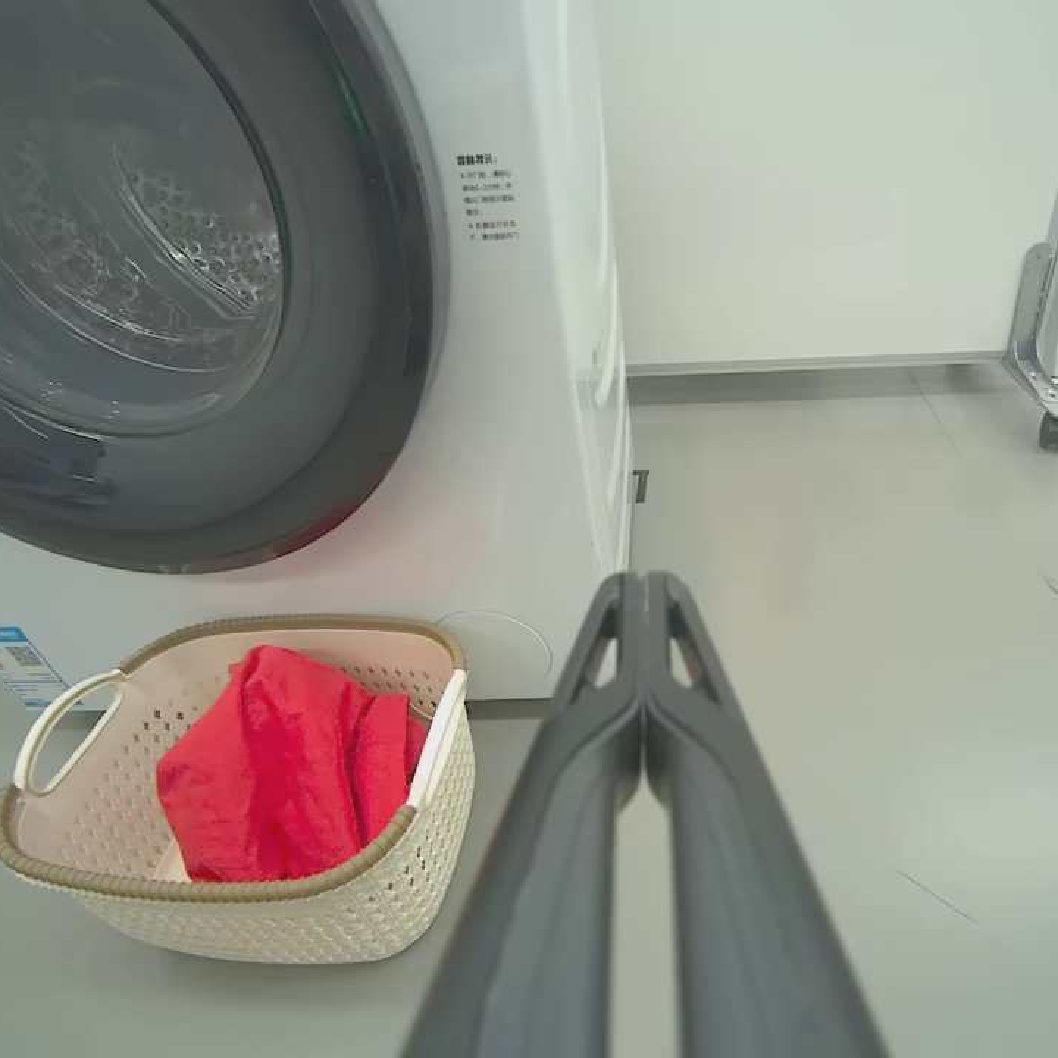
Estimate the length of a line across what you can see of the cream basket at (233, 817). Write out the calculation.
Physical size ≈ 26.7 cm
Endpoints: (233, 619), (233, 960)
Size in the image = 960 − 619 = 341 px
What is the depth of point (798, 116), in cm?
93.5
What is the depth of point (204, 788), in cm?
48.6
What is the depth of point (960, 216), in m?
0.988
